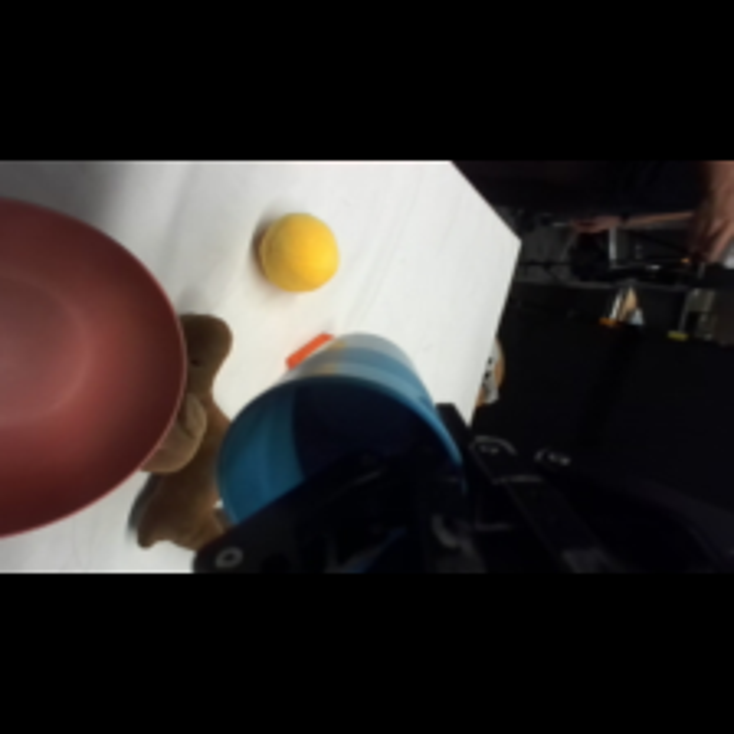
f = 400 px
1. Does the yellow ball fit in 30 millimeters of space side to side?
no
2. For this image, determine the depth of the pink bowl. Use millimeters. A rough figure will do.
267 millimeters, roughly.
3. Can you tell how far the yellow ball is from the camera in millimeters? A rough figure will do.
I'd estimate 320 millimeters.
